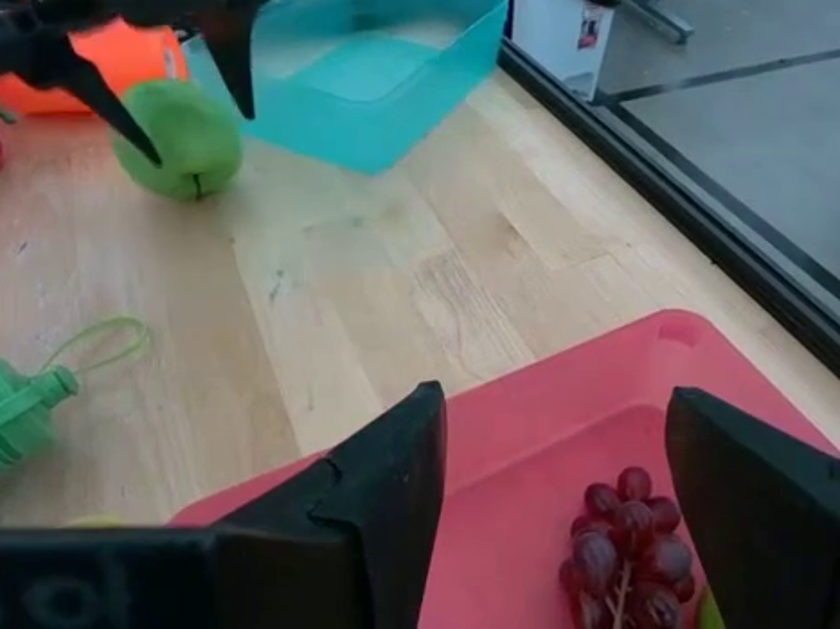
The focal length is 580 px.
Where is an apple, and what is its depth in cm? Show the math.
Position in the image: (189, 124)
Edge pixels: (153, 189), (201, 92)
Size in pixels = √((201 − 153)² + (189 − 92)²) = 108 px
Physical size ≈ 7.4 cm
Depth = focal length × physical size ÷ size in pixels = 580 × 7.4 ÷ 108 = 39.7 cm
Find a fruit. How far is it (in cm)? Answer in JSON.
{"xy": [635, 486], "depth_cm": 27.2}
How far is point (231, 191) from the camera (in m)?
0.433
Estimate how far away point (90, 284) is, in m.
0.362
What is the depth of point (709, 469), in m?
0.086
